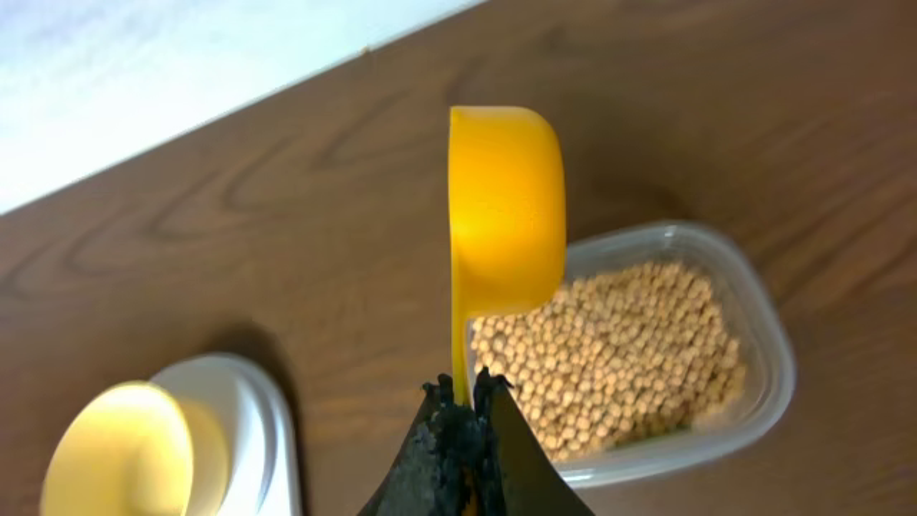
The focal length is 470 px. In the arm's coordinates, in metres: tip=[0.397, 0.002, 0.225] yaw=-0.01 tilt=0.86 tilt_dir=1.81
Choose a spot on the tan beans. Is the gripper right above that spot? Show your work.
Tan beans: pixel (629, 344)
Going straight down, the gripper lands at: (539, 442)
Gap right in the image ≈ 0.051 m
Gap up in the image ≈ 0.053 m
Image right, in the arm's axes = (cos(yaw), sin(yaw)) = (cos(-0.01), sin(-0.01)) = (1.000, -0.010)
Image up, in the arm's axes = (-sin(yaw), cos(yaw)) = (0.010, 1.000)
Move = gap right × image right + gap up × image up = 0.051 × (1.000, -0.010) + 0.053 × (0.010, 1.000) = (0.052, 0.052) m
Target = tip + move = (0.397, 0.002) + (0.052, 0.052) = (0.449, 0.054) m
Length of the move = √(0.052² + 0.052²) = 0.074 m
Lined up (within 0.02 m)? 0.074 ≥ 0.02, so no
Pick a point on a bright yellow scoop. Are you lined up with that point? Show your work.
Bright yellow scoop: pixel (505, 208)
Going straight down, the gripper lands at: (539, 442)
Gap right in the image ≈ 0.014 m (measured parallel to the ground, though from here the point appears left of the landing spot)
Gap up in the image ≈ 0.042 m
Image right, in the arm's axes = (cos(yaw), sin(yaw)) = (cos(-0.01), sin(-0.01)) = (1.000, -0.010)
Image up, in the arm's axes = (-sin(yaw), cos(yaw)) = (0.010, 1.000)
Move = gap right × image right + gap up × image up = 0.014 × (1.000, -0.010) + 0.042 × (0.010, 1.000) = (0.014, 0.042) m
Target = tip + move = (0.397, 0.002) + (0.014, 0.042) = (0.411, 0.044) m
Length of the move = √(0.014² + 0.042²) = 0.044 m
Lined up (within 0.02 m)? 0.044 ≥ 0.02, so no
